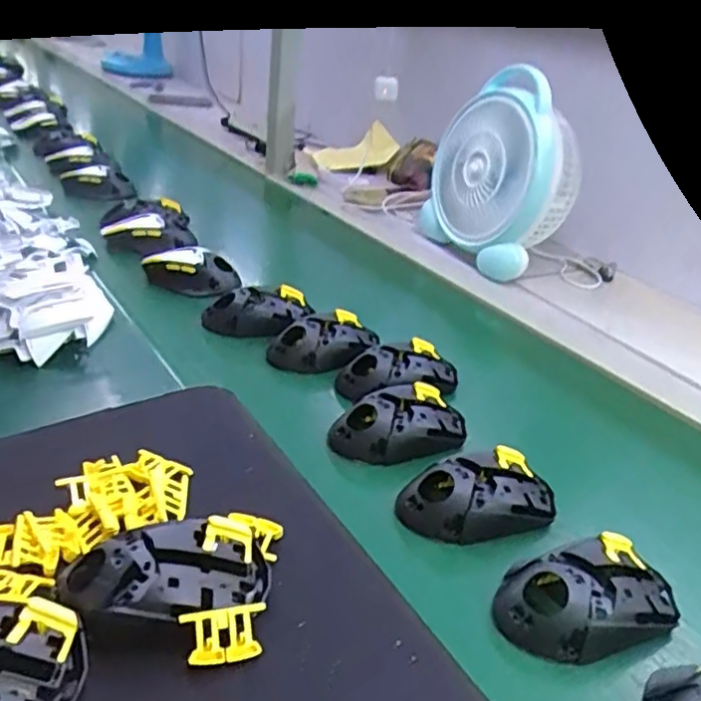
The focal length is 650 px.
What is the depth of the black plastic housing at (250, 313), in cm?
69.3
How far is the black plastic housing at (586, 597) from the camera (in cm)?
39.9
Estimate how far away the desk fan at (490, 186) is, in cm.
90.6
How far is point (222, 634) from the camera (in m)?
0.341
